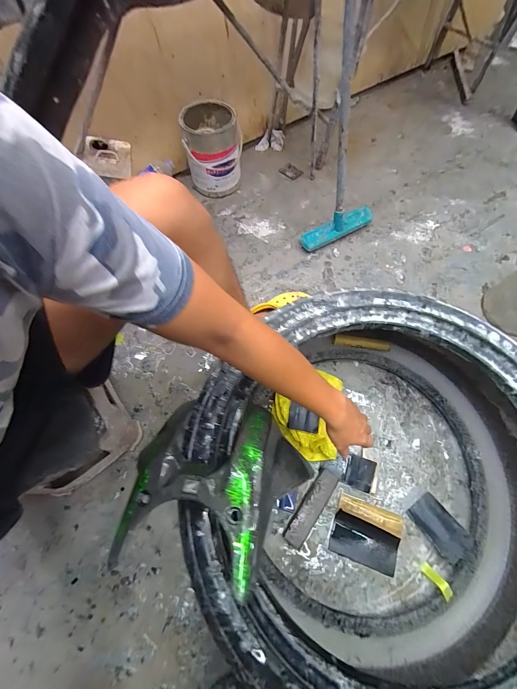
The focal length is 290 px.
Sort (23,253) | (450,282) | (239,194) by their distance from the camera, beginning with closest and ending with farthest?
(23,253) < (450,282) < (239,194)

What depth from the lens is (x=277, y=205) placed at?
0.994m

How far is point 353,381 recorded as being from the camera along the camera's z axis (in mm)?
748

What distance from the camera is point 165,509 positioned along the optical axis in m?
0.621

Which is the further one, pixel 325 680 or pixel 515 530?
pixel 515 530

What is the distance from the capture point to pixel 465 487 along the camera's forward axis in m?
0.657

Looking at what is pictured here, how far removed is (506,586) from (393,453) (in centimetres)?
29.2

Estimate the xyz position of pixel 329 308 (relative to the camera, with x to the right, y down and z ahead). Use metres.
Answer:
(0.131, -0.068, 0.541)

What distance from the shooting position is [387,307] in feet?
1.786

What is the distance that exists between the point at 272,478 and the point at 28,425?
0.364 meters

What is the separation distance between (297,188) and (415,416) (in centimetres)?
81.5

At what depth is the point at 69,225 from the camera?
171 mm

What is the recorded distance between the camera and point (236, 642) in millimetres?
363

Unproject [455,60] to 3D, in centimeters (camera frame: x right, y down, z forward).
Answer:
(88.3, -127.5, 130.2)

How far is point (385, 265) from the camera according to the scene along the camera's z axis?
88.5cm

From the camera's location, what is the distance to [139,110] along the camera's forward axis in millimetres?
839

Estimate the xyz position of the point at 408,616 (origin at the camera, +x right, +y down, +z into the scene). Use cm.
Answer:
(28.1, 50.8, 54.3)

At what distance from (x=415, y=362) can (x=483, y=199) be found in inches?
28.37

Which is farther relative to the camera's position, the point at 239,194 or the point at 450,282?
the point at 239,194

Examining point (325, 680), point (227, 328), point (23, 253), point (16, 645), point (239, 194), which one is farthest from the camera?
point (239, 194)

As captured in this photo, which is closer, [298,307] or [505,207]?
[298,307]

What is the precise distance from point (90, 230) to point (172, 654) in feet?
2.446

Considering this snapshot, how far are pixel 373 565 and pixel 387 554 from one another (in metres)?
0.038
